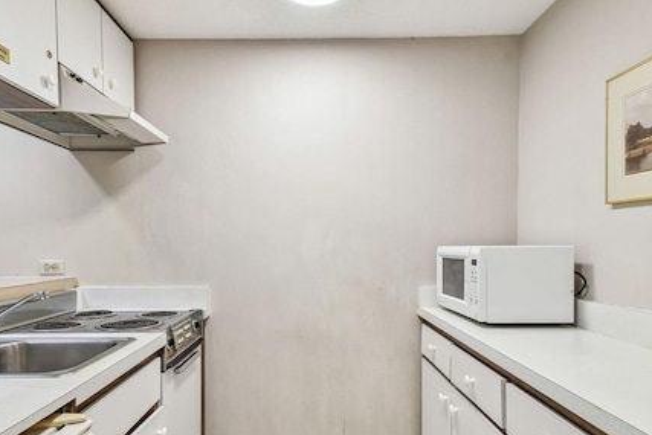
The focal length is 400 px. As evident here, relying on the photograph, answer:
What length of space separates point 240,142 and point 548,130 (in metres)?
1.52

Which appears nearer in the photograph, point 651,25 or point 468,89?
point 651,25

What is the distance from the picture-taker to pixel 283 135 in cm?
215

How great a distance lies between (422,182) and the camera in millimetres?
2178

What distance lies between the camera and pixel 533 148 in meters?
2.07

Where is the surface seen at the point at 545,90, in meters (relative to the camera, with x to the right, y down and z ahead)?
(1.04, -0.60, 1.98)

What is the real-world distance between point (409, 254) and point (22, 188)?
2.07 metres

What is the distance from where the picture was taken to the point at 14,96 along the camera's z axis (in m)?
1.39

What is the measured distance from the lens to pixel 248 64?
2148 millimetres

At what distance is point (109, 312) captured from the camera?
1987mm

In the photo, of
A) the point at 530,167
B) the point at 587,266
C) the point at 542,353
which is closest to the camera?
the point at 542,353

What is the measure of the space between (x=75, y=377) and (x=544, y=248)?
1.67 metres

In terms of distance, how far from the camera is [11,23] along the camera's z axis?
49.2 inches

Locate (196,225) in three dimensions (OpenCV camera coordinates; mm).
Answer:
(-697, 42, 2129)

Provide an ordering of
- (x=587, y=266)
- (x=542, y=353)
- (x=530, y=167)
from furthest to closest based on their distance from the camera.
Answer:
1. (x=530, y=167)
2. (x=587, y=266)
3. (x=542, y=353)

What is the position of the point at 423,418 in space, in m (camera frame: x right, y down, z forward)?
(0.49, 1.03, 2.05)

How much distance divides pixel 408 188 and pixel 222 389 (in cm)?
146

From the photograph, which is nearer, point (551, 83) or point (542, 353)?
point (542, 353)

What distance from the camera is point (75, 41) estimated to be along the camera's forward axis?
1.60m

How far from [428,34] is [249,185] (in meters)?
1.22

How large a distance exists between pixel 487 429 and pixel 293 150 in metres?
1.51

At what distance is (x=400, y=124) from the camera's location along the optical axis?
2.18 meters

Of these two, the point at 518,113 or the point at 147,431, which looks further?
the point at 518,113
